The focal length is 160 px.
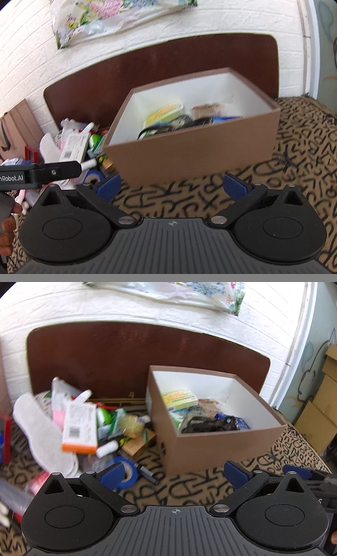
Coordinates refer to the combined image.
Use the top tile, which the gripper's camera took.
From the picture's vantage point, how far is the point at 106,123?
20.42 inches

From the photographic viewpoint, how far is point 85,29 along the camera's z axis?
33.5 centimetres

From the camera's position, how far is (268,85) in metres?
0.454

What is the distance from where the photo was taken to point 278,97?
45.9 centimetres

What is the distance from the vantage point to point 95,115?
499 millimetres

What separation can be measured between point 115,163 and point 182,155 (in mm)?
120

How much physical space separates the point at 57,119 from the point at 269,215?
2.219 ft

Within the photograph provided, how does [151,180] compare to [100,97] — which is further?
[100,97]

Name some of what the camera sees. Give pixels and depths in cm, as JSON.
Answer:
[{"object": "flowered plastic bag", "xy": [101, 19], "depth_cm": 33.4}]

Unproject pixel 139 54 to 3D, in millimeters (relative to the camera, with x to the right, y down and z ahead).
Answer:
(-99, -238, 402)

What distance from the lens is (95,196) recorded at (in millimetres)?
75

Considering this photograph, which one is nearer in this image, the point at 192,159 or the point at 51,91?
the point at 192,159

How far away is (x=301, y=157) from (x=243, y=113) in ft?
0.656

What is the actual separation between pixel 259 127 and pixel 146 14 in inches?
16.24

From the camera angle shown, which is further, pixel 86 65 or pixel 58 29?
pixel 86 65

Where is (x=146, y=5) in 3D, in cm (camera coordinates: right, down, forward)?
(-7.5, -36.9, 32.4)

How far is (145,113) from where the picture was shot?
49.3 cm

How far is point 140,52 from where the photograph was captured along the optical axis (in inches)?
15.79
